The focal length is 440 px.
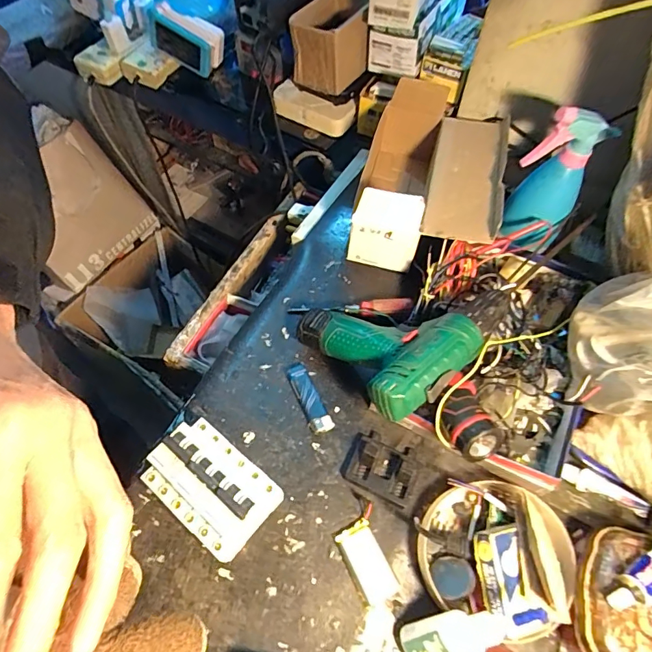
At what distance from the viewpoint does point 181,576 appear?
414 millimetres

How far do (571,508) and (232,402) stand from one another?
1.238 feet

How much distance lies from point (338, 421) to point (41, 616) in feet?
1.12

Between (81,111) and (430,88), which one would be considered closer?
(430,88)

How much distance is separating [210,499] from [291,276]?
0.998ft

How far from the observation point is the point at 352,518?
443mm

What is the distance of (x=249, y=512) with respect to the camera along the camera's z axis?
38.3 centimetres

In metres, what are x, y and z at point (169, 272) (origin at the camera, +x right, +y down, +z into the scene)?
(-0.437, -0.149, 1.238)

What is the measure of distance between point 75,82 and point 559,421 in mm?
1151

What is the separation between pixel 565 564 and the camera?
1.328ft

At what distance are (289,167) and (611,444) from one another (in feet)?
2.02

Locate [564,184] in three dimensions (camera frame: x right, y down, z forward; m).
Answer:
(0.287, -0.171, 0.537)

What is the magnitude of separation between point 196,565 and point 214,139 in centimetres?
91.3

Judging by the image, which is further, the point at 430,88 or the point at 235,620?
the point at 430,88

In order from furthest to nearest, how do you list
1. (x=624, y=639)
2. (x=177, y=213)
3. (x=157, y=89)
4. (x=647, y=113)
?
(x=177, y=213) > (x=157, y=89) > (x=647, y=113) > (x=624, y=639)

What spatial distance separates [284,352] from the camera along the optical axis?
538 millimetres

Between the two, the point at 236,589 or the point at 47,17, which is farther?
the point at 47,17

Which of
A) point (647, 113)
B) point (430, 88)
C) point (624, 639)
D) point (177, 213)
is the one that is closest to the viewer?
point (624, 639)

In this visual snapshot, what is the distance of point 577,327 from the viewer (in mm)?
456

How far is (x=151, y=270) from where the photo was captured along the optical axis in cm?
124.3

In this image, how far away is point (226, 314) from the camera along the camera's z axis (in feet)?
2.15

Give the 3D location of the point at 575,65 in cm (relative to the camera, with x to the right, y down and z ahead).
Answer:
(31.3, -32.7, 55.8)

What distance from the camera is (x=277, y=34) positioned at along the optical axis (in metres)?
0.69
